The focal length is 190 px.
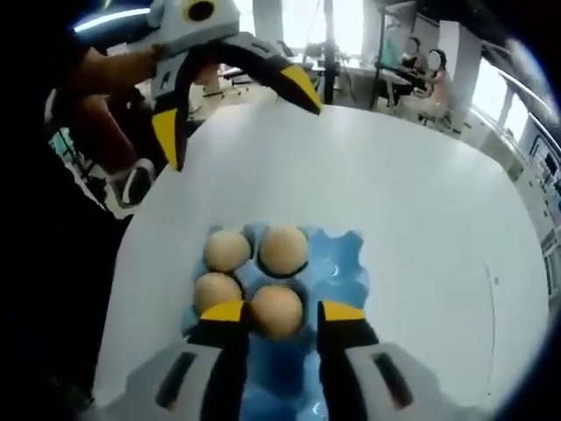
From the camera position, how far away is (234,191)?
0.239m

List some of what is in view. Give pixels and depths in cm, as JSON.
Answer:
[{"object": "egg tray", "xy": [346, 263], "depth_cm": 15.3}, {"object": "white tabletop", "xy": [421, 193], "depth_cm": 22.6}]

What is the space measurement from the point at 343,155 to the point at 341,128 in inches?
4.24

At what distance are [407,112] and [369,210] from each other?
6.404ft

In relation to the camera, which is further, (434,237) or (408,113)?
(408,113)

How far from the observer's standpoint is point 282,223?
204mm

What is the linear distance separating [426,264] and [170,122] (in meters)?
0.281

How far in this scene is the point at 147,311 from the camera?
141 millimetres

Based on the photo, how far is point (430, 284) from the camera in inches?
5.72

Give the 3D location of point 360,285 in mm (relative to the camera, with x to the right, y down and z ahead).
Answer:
(62, 55, 129)

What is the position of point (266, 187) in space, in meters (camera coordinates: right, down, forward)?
(-0.021, -0.038, 0.240)

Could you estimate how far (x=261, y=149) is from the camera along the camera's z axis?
298mm

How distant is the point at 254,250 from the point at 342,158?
0.209 metres

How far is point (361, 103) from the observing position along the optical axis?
1515mm

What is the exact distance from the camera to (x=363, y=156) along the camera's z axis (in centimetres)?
27.9

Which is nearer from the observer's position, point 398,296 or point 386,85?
point 398,296

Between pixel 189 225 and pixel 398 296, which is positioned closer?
pixel 398 296

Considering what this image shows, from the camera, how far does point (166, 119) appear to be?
3.97 inches
